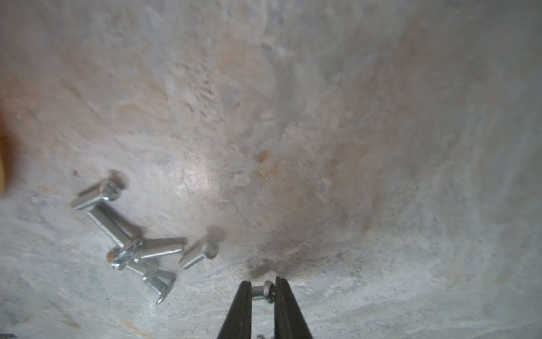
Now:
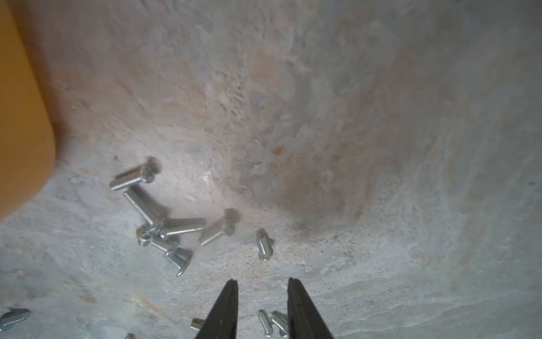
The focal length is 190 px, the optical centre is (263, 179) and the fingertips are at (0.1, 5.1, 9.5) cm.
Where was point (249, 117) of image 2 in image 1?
[222, 118]
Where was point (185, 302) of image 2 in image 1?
[175, 327]
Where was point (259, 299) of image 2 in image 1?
[255, 324]
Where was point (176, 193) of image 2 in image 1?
[149, 210]
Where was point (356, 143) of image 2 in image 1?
[358, 143]
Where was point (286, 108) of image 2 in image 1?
[266, 105]
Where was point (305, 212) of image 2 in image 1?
[300, 227]
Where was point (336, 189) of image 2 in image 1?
[336, 199]
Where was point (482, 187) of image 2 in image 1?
[523, 191]
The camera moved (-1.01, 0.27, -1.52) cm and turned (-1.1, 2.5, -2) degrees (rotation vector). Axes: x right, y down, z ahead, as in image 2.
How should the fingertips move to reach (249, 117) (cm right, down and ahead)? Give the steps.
Match in image 1: (222, 118)
Lens distortion: small
Without the rotation = (222, 118) rotated by (1.1, -2.5, 2) degrees = (215, 112)
Parallax in x = 215 - 249 = -34 px
Pixels from centre = 215 - 263 = -48 px
Depth = (focal length · move right - pixels from centre · move ahead) / parallax = (190 · (-1.01) - (-48) · (-1.52)) / (-34) = (-191.9 - 72.96) / (-34) = -264.86 / (-34) = 7.8 cm
Right of the camera ≈ -0.6 cm
Down from the camera ≈ -2.3 cm
Offset = (right, down, depth) - fingertips = (-0.6, -2.3, 7.8) - (0.1, 5.1, 9.5) = (-0.7, -7.4, -1.7) cm
Between the fingers? no
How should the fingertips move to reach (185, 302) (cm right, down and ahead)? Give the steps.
Match in image 1: (175, 327)
Lens distortion: small
Without the rotation = (175, 327) rotated by (1.1, -2.5, 2) degrees = (161, 321)
Parallax in x = 161 - 185 = -24 px
Pixels from centre = 161 - 263 = -102 px
Depth = (focal length · move right - pixels from centre · move ahead) / parallax = (190 · (-1.01) - (-102) · (-1.52)) / (-24) = (-191.9 - 155.04) / (-24) = -346.94 / (-24) = 14.5 cm
Right of the camera ≈ -5.9 cm
Down from the camera ≈ 8.8 cm
Offset = (right, down, depth) - fingertips = (-5.9, 8.8, 14.5) - (0.1, 5.1, 9.5) = (-6.0, 3.7, 5.0) cm
Between the fingers? no
